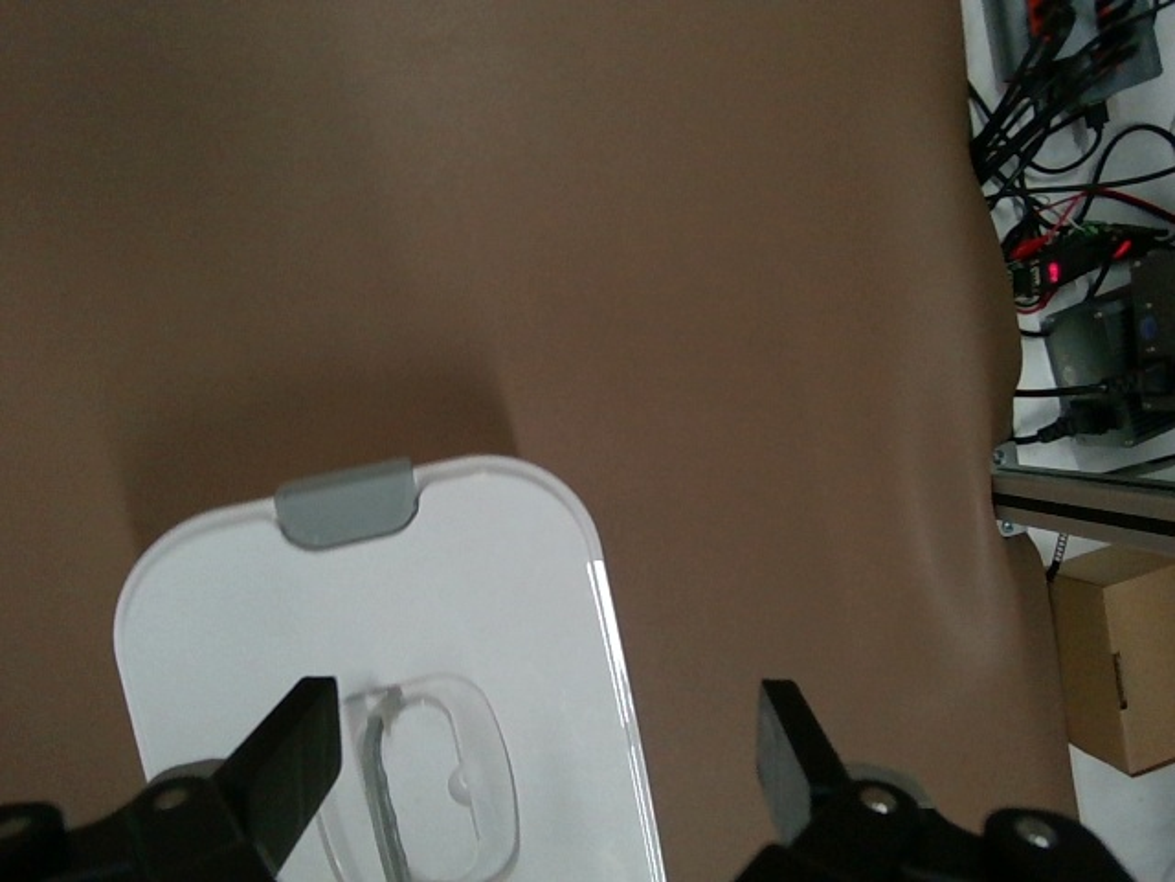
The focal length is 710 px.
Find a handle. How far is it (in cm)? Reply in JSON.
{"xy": [436, 770], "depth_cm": 35.5}
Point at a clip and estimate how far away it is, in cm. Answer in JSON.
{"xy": [346, 498], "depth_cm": 33.5}
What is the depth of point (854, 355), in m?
0.565
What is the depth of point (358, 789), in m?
0.347
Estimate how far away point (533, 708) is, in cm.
36.4
